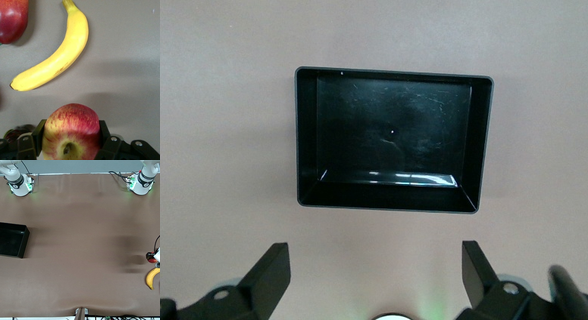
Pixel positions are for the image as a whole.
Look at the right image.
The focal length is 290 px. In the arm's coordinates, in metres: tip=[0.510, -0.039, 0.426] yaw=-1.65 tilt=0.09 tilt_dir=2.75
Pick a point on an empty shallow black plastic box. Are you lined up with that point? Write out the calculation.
Empty shallow black plastic box: pixel (391, 139)
Where the gripper would land: (393, 126)
Gap right in the picture ≈ -0.005 m
Gap up in the picture ≈ -0.027 m
Picture right, in the arm's axes = (cos(yaw), sin(yaw)) = (cos(-1.65), sin(-1.65)) = (-0.079, -0.997)
Picture up, in the arm's axes = (-sin(yaw), cos(yaw)) = (0.997, -0.079)
Move = gap right · picture right + gap up · picture up = -0.005 · (-0.079, -0.997) + (-0.027) · (0.997, -0.079) = (-0.027, 0.007) m
Target = tip + move = (0.510, -0.039) + (-0.027, 0.007) = (0.483, -0.032) m
Distance to move = √((-0.027)² + 0.007²) = 0.028 m
Lined up (within 0.02 m)? 0.028 ≥ 0.02, so no
